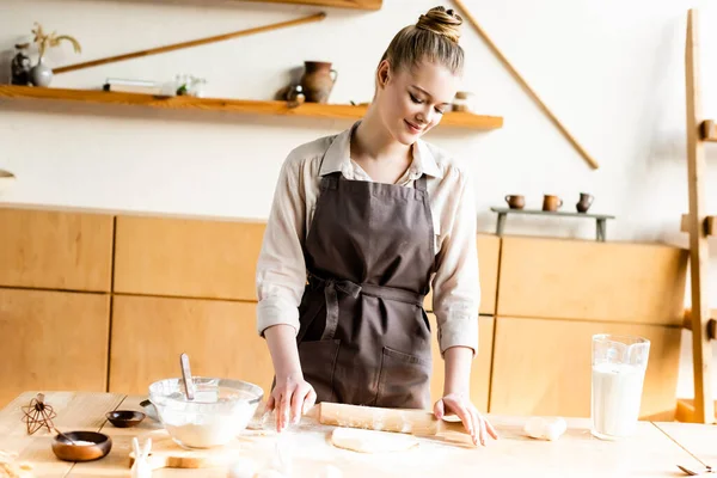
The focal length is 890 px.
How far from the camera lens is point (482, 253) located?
354cm

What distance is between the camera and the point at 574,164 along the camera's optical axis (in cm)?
394

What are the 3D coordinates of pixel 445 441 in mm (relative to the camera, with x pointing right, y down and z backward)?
(163, 381, -1680)

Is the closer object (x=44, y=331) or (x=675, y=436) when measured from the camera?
(x=675, y=436)

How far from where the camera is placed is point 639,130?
3.95 metres

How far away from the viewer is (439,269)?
2021mm

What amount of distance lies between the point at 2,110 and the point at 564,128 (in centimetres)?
242

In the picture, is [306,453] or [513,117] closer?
[306,453]

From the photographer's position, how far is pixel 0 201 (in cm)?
378

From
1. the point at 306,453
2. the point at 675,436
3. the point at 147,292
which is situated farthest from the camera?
the point at 147,292

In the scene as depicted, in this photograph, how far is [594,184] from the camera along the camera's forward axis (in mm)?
3951

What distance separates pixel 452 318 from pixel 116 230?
1951mm

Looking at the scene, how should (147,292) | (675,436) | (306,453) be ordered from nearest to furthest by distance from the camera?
(306,453), (675,436), (147,292)

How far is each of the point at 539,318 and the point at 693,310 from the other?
2.02 ft

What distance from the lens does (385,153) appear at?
2031mm

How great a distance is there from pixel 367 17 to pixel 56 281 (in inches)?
66.8

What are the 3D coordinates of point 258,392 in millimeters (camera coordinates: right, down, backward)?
(-186, 286, -1662)

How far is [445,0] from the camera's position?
380cm

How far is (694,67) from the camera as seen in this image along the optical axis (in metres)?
3.70

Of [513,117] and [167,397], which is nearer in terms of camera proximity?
[167,397]

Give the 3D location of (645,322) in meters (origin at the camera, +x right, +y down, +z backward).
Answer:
(1.16, 0.33, -3.60)

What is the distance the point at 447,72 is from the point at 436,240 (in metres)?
0.40

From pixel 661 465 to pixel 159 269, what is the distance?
2.33m
